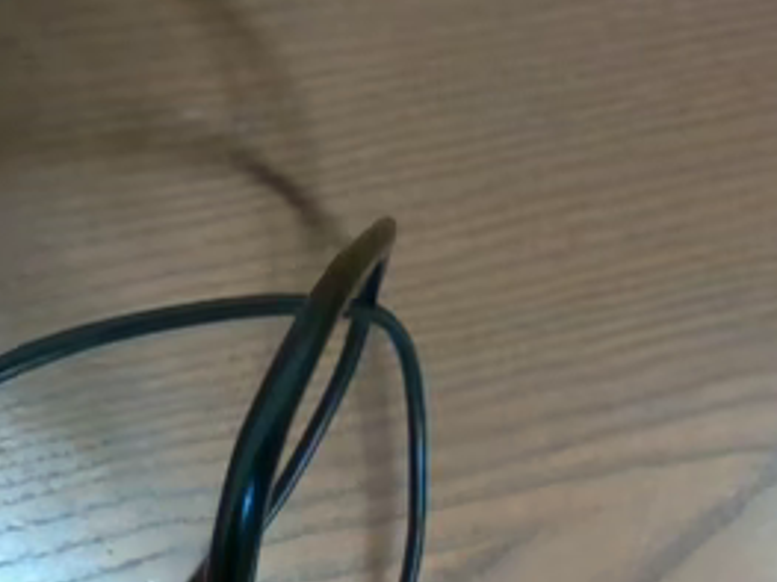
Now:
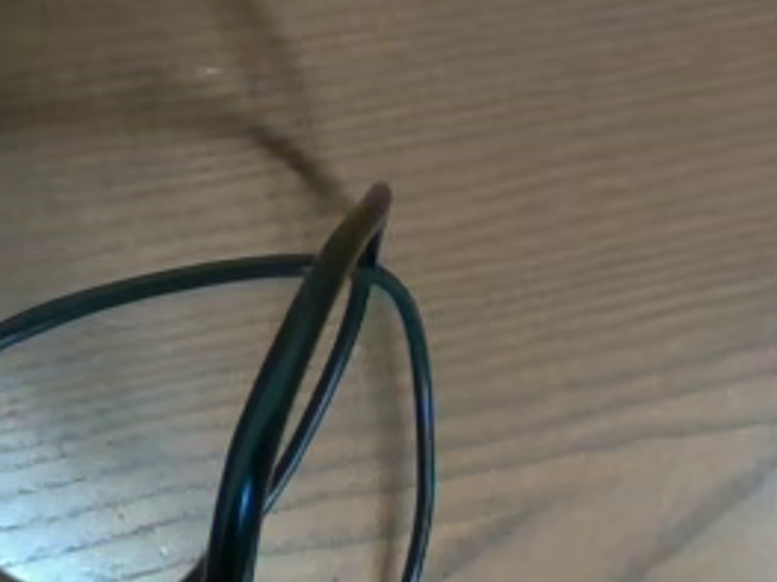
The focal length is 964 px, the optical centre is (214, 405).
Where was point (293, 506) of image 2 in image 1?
[280, 539]
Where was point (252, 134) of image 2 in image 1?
[236, 174]
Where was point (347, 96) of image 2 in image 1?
[328, 136]
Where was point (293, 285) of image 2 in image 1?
[281, 320]
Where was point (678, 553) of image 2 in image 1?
[663, 580]
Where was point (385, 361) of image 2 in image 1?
[375, 394]
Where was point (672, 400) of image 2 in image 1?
[654, 429]
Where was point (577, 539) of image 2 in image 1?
[563, 567]
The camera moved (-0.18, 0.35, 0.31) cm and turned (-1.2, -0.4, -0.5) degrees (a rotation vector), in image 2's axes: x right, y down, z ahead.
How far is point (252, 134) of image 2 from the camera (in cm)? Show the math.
Match in image 1: (236, 174)
Lens distortion: small
With the camera's turn undone = (236, 174) rotated by (1.2, 0.4, 0.5) degrees = (245, 153)
Shift in y = 153 - 134 = 19 px
Pixels from centre = 153 - 405 = -252 px
Depth = (focal length × move down - pixels from centre × move ahead) / shift = (964 × 0.35 - (-252) × 0.31) / 19 = (337.4 - (-78.12)) / 19 = 415.52 / 19 = 21.9 cm
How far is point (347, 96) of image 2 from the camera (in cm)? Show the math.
Match in image 1: (328, 136)
Lens distortion: small
With the camera's turn undone = (328, 136) rotated by (1.2, 0.4, 0.5) degrees = (338, 115)
Shift in y = 115 - 96 = 19 px
Pixels from centre = 115 - 405 = -290 px
Depth = (focal length × move down - pixels from centre × move ahead) / shift = (964 × 0.35 - (-290) × 0.31) / 19 = (337.4 - (-89.9)) / 19 = 427.3 / 19 = 22.5 cm
